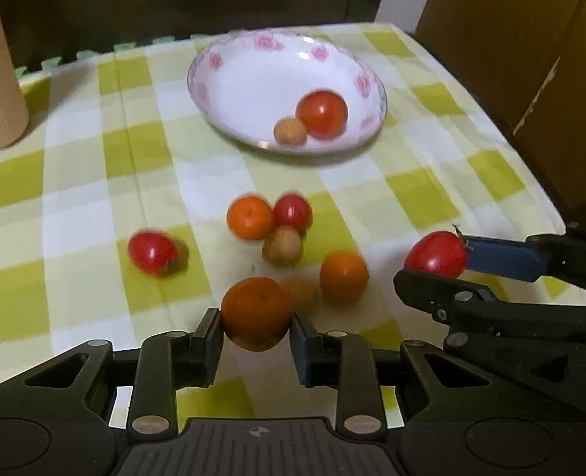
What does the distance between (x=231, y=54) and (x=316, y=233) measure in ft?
0.671

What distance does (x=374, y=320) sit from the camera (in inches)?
9.23

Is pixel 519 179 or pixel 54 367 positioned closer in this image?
pixel 54 367

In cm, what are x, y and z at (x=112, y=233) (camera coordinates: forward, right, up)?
(22.7, -12.4, 0.3)

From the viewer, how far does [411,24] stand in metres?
0.878

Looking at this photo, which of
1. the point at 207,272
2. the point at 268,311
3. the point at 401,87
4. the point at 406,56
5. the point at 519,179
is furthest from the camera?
the point at 406,56

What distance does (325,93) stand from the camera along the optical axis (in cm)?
27.3

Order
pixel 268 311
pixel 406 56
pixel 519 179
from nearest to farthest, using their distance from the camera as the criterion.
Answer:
pixel 268 311 < pixel 519 179 < pixel 406 56

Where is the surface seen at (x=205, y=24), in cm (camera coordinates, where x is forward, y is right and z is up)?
(35.9, -9.7, 25.1)

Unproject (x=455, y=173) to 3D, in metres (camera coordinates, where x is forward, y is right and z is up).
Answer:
(0.321, 0.159, 0.062)

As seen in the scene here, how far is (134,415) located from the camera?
0.061 m

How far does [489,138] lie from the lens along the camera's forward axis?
0.358m

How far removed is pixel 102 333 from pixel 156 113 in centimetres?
19.8

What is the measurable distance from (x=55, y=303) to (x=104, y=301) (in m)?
0.035

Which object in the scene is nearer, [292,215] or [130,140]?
[292,215]

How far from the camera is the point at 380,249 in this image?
0.264 metres

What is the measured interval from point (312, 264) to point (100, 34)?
13.49 inches

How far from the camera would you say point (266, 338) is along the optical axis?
0.462 feet

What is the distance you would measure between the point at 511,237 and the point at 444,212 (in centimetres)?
7.8

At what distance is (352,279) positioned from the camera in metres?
0.219

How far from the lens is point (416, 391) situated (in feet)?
0.254

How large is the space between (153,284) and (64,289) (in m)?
0.062

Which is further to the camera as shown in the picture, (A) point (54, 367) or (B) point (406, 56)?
(B) point (406, 56)
